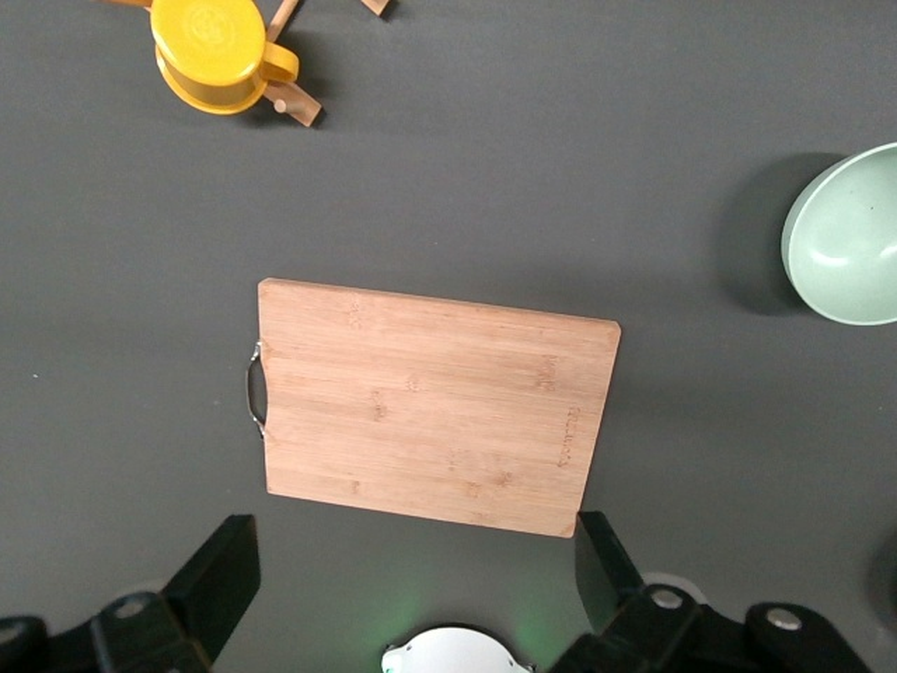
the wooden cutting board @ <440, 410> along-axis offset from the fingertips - 35.9 cm
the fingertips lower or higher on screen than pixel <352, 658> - higher
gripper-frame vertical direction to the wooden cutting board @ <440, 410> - down
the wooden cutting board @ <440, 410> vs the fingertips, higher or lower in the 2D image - higher
